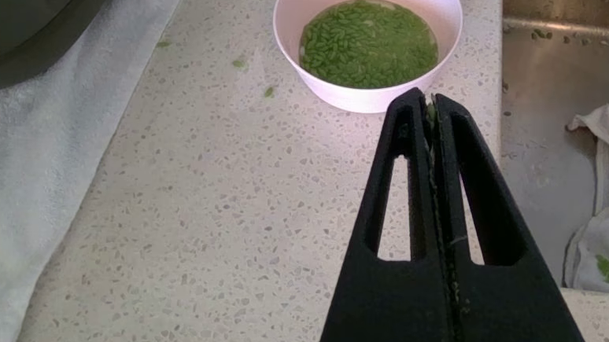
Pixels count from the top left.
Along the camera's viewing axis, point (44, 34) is 27 cm out.
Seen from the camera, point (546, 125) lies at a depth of 48 cm.
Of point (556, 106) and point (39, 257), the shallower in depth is point (39, 257).
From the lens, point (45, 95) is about 34 cm away.
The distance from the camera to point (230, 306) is 27 cm.
